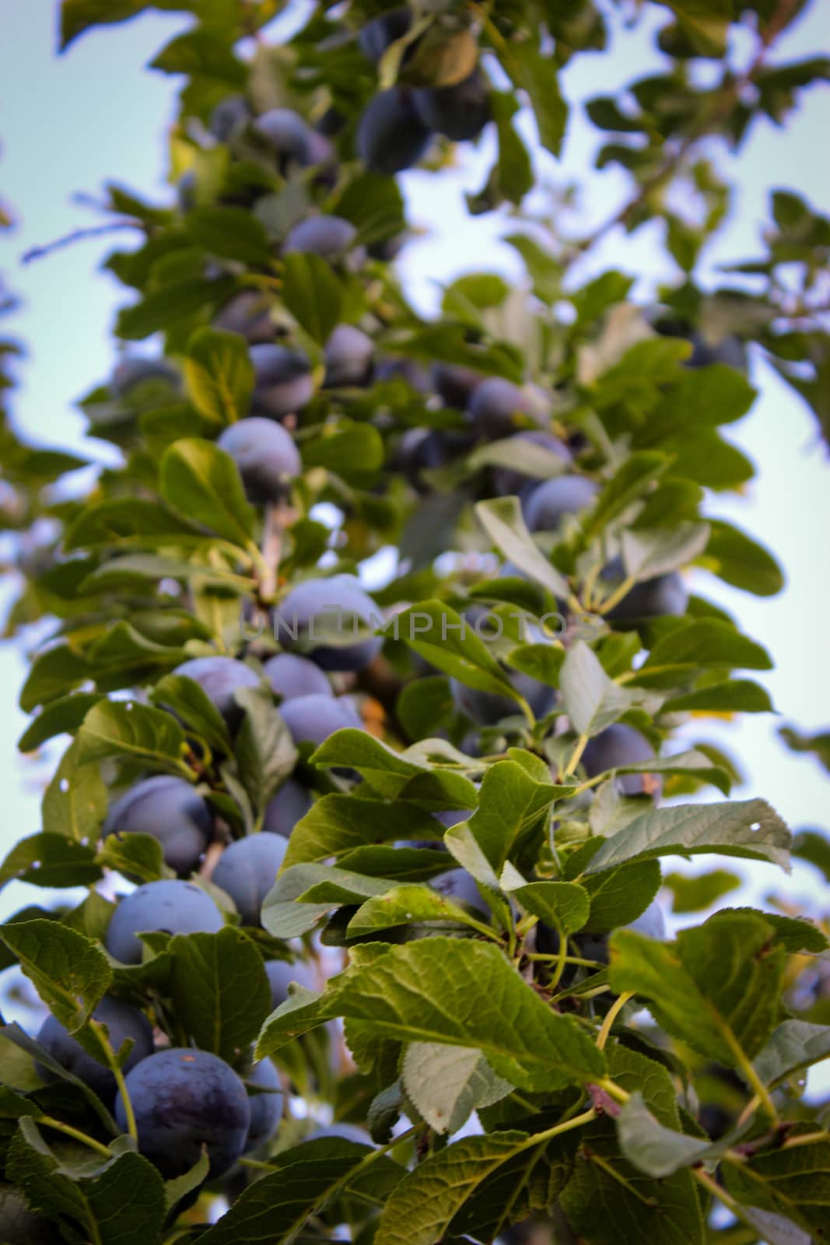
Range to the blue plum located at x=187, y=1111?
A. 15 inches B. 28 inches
A
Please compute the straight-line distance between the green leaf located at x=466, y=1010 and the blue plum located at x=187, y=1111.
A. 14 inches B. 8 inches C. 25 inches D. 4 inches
D
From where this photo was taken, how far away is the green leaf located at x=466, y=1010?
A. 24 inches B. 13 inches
B
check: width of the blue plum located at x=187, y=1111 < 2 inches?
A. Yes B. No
A
